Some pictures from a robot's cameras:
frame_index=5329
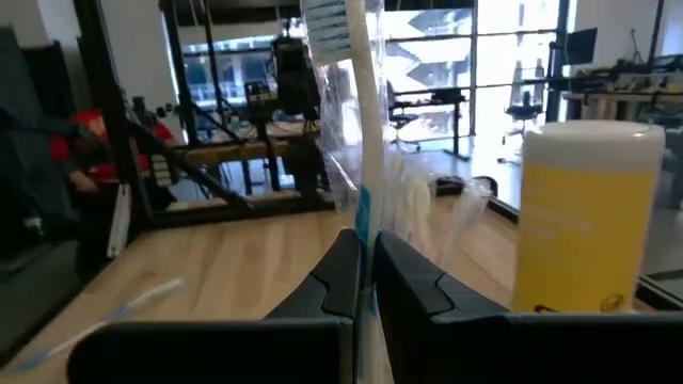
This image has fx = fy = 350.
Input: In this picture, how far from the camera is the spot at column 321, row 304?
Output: Close to 6.2 cm.
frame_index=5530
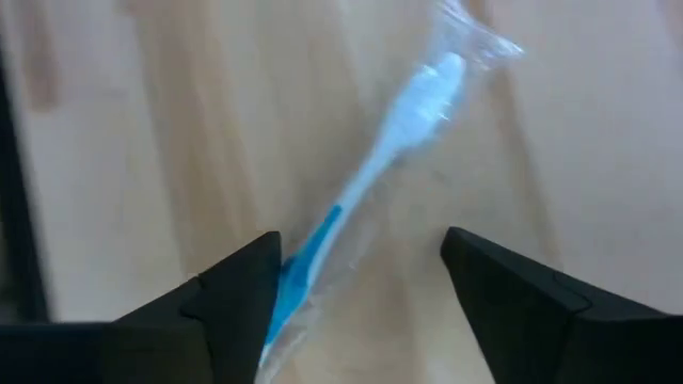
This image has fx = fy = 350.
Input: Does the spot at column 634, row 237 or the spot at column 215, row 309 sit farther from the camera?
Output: The spot at column 634, row 237 is farther.
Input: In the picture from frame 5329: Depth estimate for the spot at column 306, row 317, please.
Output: 5.8 cm from the camera.
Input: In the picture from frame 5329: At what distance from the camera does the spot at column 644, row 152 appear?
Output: It's roughly 27.1 cm from the lens.
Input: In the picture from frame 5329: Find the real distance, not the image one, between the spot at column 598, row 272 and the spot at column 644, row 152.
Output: ~10.8 cm
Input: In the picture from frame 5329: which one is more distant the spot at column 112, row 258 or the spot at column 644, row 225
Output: The spot at column 112, row 258 is farther.
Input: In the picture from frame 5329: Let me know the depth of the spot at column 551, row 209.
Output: Maybe 31.2 cm.
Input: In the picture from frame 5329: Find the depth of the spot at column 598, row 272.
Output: About 30.1 cm from the camera.
